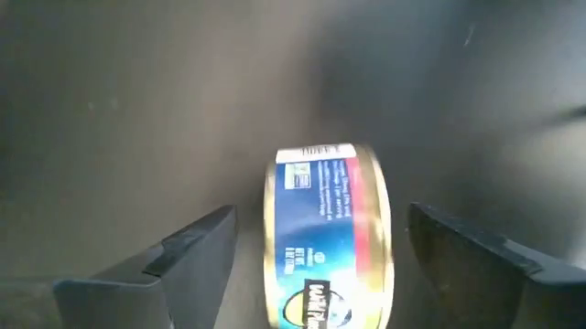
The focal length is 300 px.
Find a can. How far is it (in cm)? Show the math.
Pixel: (328, 255)
Endpoints: (265, 236), (390, 236)
Apparent span = 390 - 265 = 125 px
Actual span ~ 4.1 cm
Distance = focal length * actual span / apparent span = 300 * 4.1 / 125 = 9.8 cm
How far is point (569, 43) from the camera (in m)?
0.212
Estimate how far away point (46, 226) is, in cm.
17.6
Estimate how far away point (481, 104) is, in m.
0.204
